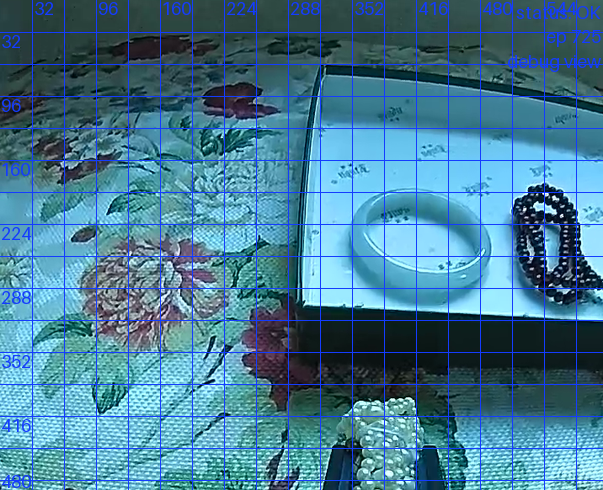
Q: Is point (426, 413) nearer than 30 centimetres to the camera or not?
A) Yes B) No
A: A)
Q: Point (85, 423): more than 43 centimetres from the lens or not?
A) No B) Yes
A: A)
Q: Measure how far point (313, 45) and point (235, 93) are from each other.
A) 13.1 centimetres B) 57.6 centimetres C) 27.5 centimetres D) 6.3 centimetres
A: A)
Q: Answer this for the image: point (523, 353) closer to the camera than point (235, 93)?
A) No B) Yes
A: B)
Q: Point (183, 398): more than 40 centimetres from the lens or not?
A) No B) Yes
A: A)
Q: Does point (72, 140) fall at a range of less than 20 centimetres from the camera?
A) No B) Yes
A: A)
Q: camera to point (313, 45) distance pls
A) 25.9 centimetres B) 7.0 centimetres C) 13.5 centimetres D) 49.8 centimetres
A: D)
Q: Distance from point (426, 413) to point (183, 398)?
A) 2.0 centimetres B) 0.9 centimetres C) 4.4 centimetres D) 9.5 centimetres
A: D)
